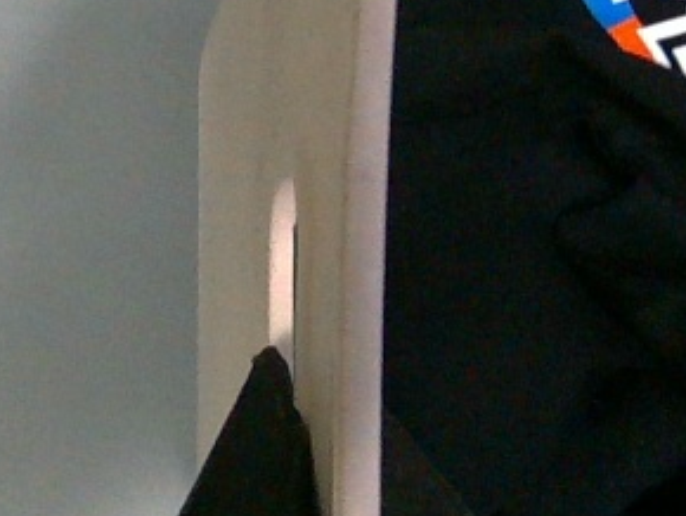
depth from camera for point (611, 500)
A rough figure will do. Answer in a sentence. The estimated depth of point (611, 500) from the camera is 10 in.
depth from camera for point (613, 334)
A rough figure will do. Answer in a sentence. The estimated depth of point (613, 334) from the camera is 11 in.
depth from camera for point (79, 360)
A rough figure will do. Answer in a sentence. The estimated depth of point (79, 360) from the camera is 14 in.
